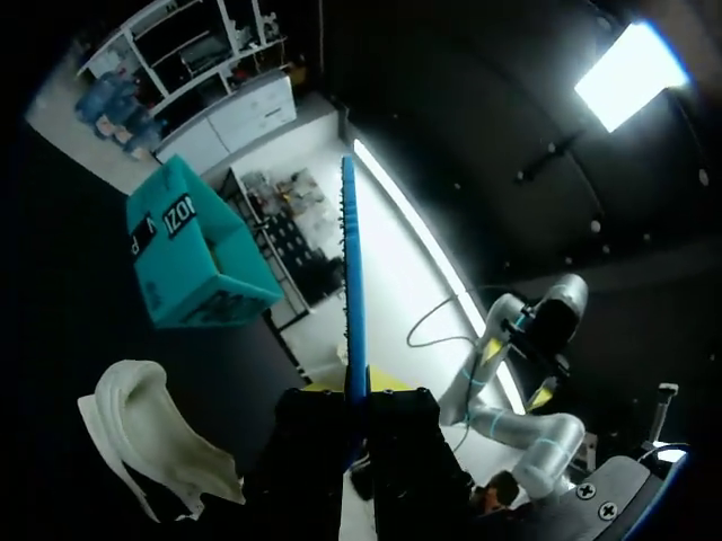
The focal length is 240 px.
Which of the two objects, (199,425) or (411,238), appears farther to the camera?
(411,238)

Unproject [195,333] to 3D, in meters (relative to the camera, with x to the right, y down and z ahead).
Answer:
(-0.325, 0.112, 0.382)

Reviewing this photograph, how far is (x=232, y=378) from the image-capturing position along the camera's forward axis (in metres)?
0.421

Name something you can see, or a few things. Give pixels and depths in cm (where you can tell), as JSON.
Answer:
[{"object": "blue insole", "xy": [352, 271]}, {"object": "white shoe", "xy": [146, 434]}, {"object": "teal shoebox", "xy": [186, 254], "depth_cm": 28.0}]

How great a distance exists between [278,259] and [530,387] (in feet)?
14.344

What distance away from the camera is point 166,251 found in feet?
0.912

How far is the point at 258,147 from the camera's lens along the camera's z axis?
278.2 centimetres

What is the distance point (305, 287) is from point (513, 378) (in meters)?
3.178

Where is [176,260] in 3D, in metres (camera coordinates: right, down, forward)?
(-0.272, -0.023, 0.278)

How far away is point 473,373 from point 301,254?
254.7 cm

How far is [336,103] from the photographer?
9.860ft

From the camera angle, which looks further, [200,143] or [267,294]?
[200,143]

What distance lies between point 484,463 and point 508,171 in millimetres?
4709

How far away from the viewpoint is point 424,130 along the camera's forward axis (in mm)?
2762

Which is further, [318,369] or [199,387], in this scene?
[318,369]

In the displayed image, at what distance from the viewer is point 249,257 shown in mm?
685

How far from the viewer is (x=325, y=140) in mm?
3536

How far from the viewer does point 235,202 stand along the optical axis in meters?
3.356
